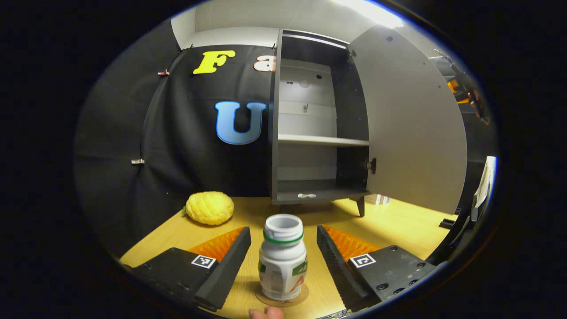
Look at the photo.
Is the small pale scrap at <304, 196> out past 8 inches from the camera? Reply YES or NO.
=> YES.
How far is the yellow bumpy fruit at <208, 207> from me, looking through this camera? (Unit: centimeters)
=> Approx. 41.7 centimeters.
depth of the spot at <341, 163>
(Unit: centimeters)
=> Approx. 66.3 centimeters.
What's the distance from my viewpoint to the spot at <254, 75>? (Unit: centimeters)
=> Approx. 79.9 centimeters.
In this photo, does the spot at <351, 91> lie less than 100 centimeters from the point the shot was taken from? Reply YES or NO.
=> YES.
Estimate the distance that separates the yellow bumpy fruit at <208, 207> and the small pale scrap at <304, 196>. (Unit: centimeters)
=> Approx. 33.3 centimeters.
